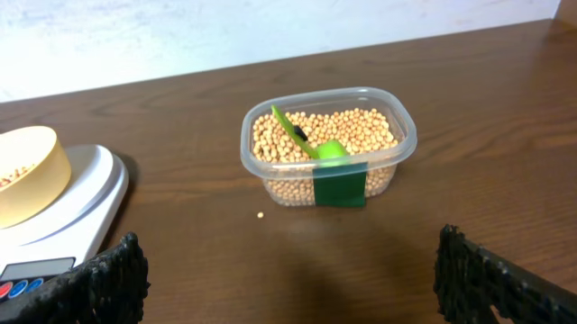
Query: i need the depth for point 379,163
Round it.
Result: About 24 cm from the camera.
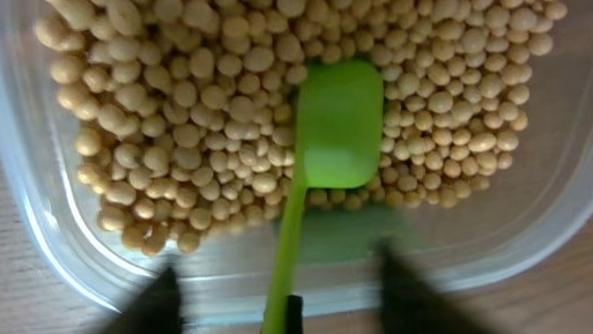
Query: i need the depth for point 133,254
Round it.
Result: About 10 cm from the camera.
